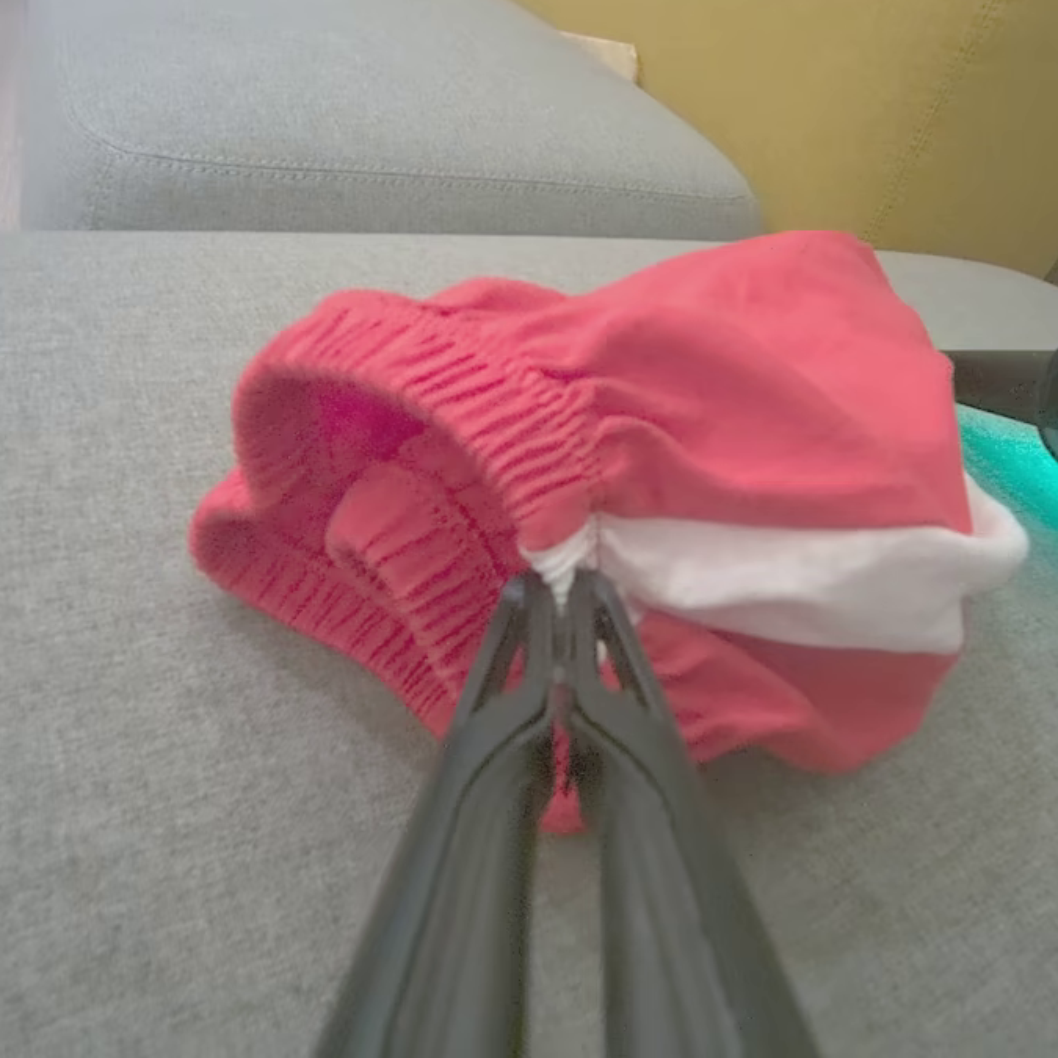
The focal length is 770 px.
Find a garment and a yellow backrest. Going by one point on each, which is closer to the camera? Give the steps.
Garment: pixel (677, 428), depth ≈ 11.3 cm
Yellow backrest: pixel (922, 72), depth ≈ 58.8 cm
Depths: 11.3 < 58.8
Closer to the camera: garment
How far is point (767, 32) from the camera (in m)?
0.704
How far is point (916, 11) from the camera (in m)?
0.577
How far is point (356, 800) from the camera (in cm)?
13.8
